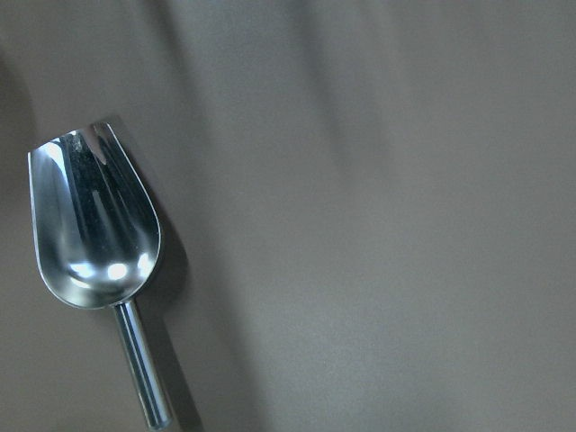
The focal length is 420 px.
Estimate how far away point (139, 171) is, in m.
0.351
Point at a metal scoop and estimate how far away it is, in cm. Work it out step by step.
Position in the image: (94, 220)
Endpoints: (46, 284), (150, 274)
Span in the image = √((150 - 46)² + (284 - 274)²) = 104 px
True span ≈ 7.8 cm
Distance = focal length · true span / span in the image = 420 · 7.8 / 104 = 31.5 cm
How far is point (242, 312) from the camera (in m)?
0.356
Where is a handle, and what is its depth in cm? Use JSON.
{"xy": [147, 382], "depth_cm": 30.6}
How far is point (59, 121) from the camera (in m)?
0.351
